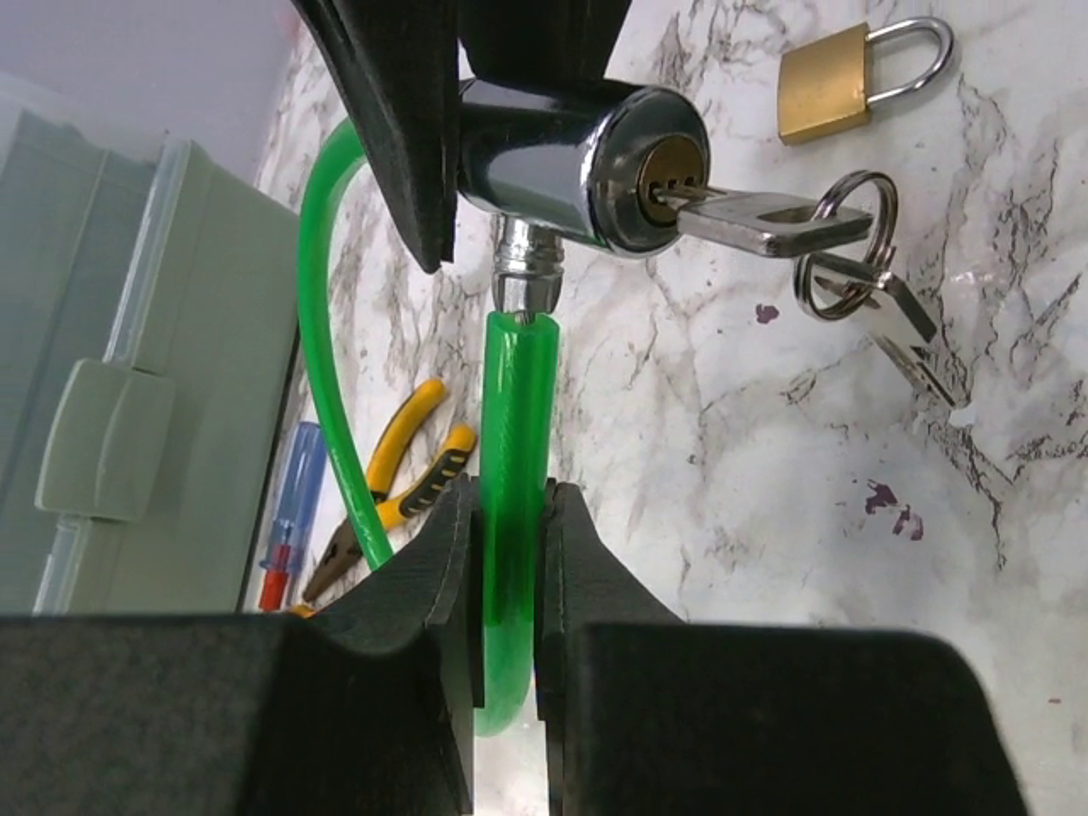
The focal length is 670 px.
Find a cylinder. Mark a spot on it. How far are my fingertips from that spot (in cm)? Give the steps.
Where the fingertips would meet: at (519, 500), depth ~ 14.9 cm
Cylinder: at (553, 160), depth ~ 8.6 cm
Forward = object depth - fingertip depth = 8.6 - 14.9 = -6.3 cm
Right of the fingertips ~ 0.7 cm
Down from the fingertips ~ -5.2 cm
Distance = sqrt(forward**2 + right**2 + down**2) = sqrt((-6.3)**2 + 0.7**2 + (-5.2)**2) = 8.2 cm
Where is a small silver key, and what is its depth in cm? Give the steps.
Pixel: (772, 225)
Edge pixels: (677, 217), (868, 233)
Span in pixels = sqrt((868 - 677)**2 + (233 - 217)**2) = 192 px
True span ~ 2.1 cm
Distance = focal length * true span / span in pixels = 670 * 2.1 / 192 = 7.3 cm
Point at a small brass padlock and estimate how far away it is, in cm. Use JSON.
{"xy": [825, 97], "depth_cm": 23.9}
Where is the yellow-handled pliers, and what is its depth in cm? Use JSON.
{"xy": [395, 510], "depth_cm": 34.9}
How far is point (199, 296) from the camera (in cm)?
43.9
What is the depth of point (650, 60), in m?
0.321
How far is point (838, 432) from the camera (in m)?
0.218
